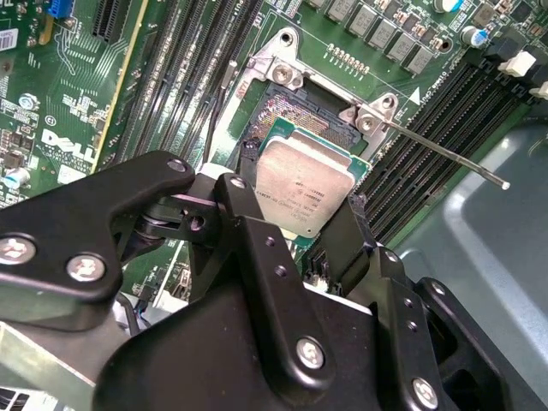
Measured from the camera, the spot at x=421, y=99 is 16.0 cm away.
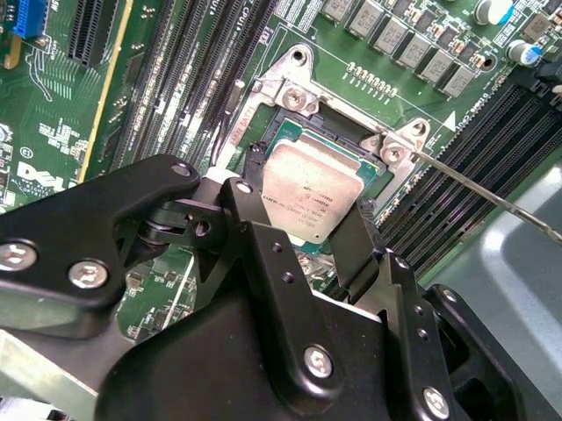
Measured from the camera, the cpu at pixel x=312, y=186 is 14.5 cm away.
